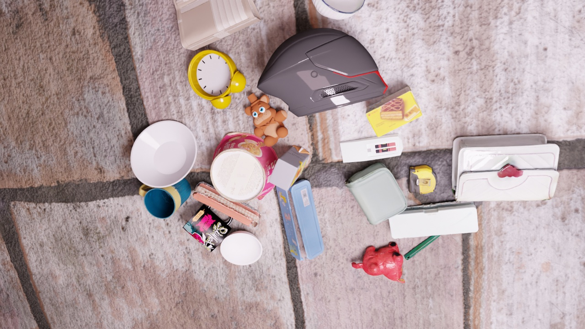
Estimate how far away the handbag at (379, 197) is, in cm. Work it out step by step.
Edge pixels: (363, 169), (390, 217)
Real size ≈ 13.0 cm
Size in pixels = √((390 − 363)² + (217 − 169)²) = 55 px
Focal length ≈ 420 px
Distance = focal length × real size ÷ size in pixels = 420 × 13.0 ÷ 55 = 99.3 cm
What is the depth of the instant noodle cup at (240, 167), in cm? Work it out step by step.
Edge pixels: (242, 132), (242, 202)
Real size ≈ 17.2 cm
Size in pixels = 202 − 132 = 70 px
Distance = focal length × real size ÷ size in pixels = 420 × 17.2 ÷ 70 = 103.2 cm
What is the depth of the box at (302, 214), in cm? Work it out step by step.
Edge pixels: (294, 183), (311, 259)
Real size ≈ 20.0 cm
Size in pixels = √((311 − 294)² + (259 − 183)²) = 78 px
Distance = focal length × real size ÷ size in pixels = 420 × 20.0 ÷ 78 = 107.7 cm
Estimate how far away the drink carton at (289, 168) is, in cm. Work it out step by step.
Edge pixels: (303, 148), (274, 185)
Real size ≈ 11.0 cm
Size in pixels = √((303 − 274)² + (185 − 148)²) = 47 px
Distance = focal length × real size ÷ size in pixels = 420 × 11.0 ÷ 47 = 98.3 cm
